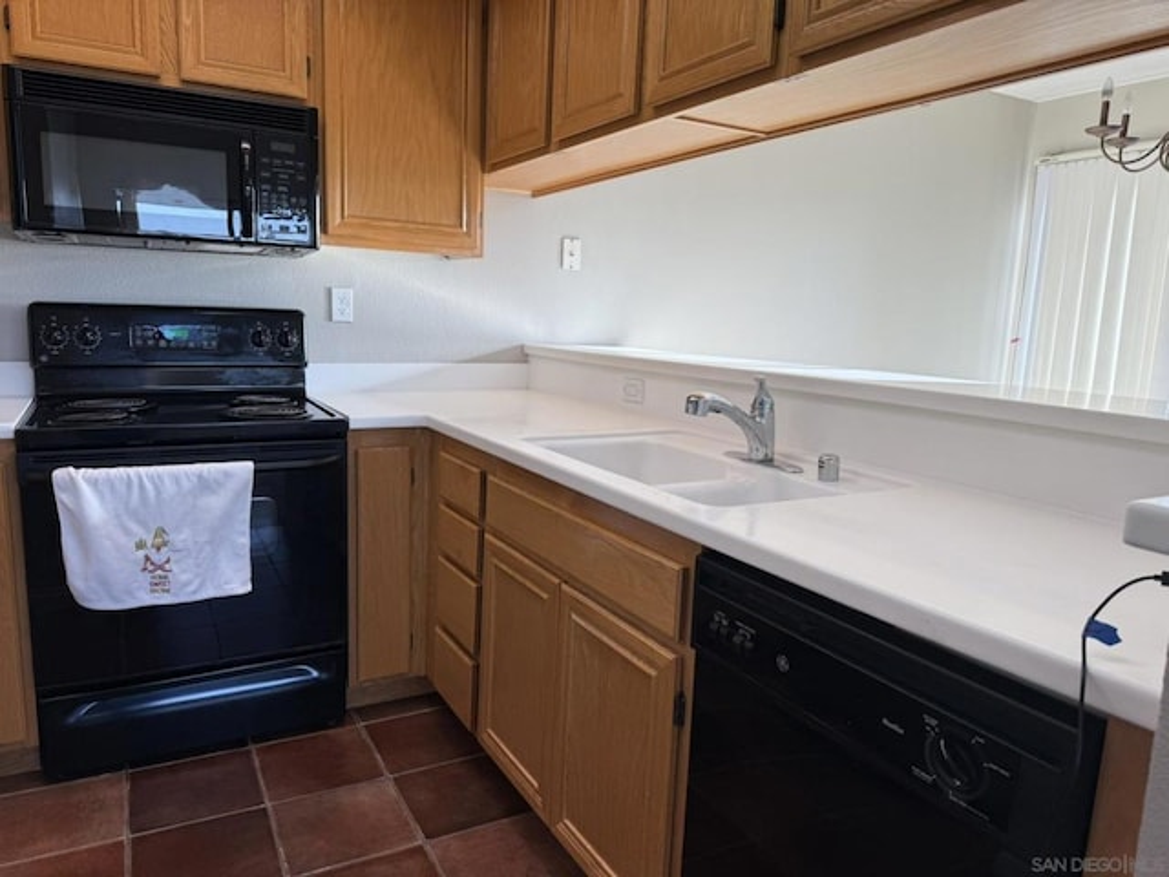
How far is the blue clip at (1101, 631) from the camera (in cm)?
78.8
